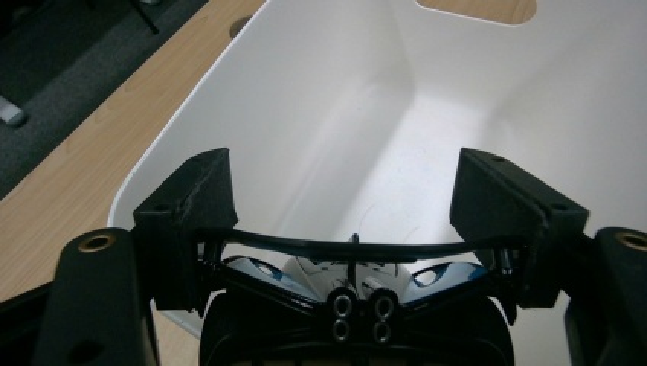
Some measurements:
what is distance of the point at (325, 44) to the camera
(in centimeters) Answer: 25 centimeters
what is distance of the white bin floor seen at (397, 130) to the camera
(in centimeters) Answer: 30 centimeters
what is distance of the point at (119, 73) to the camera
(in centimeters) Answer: 136 centimeters
